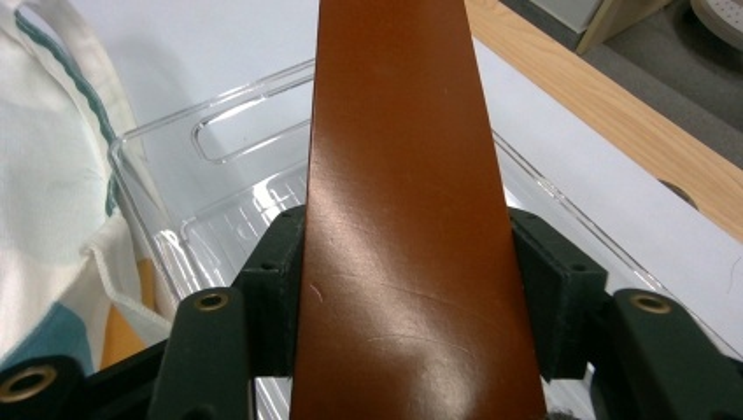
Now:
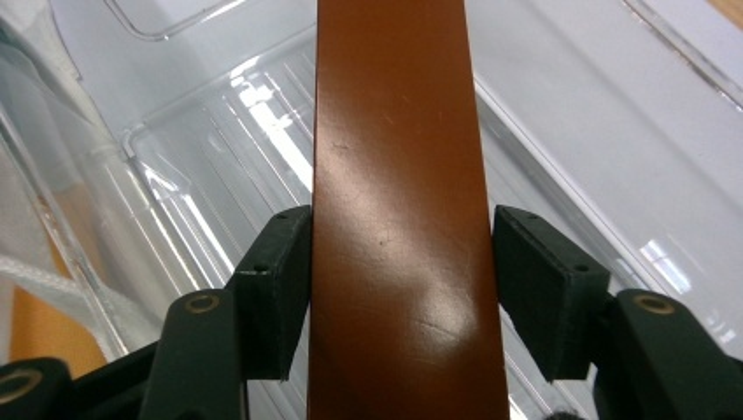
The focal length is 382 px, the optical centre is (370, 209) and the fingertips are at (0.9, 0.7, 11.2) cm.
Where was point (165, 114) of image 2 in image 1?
[211, 210]
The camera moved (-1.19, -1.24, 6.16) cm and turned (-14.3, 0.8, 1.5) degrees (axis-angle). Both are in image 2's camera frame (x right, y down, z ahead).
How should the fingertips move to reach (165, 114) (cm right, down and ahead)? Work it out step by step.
In image 1: (211, 210)
Lens distortion: small
With the camera's turn undone = (211, 210) rotated by (14.3, -0.8, -1.5) degrees = (199, 117)
Shift in x = 199 - 165 = 34 px
Pixels from centre = 199 - 370 = -171 px
Depth = (focal length * move right - pixels from centre * move ahead) / shift = (382 * (-1.19) - (-171) * 6.16) / 34 = (-454.58 - (-1053.36)) / 34 = 598.78 / 34 = 17.6 cm
Right of the camera = (x - centre x) * depth / focal length = (165 - 370) * 17.6 / 382 = -9.4 cm
Down from the camera = (y - centre y) * depth / focal length = (114 - 209) * 17.6 / 382 = -4.4 cm
From the fingertips = (right, down, depth) - fingertips = (-9.4, -4.4, 17.6) - (0.9, 0.7, 11.2) = (-10.3, -5.1, 6.4) cm
Between the fingers? no
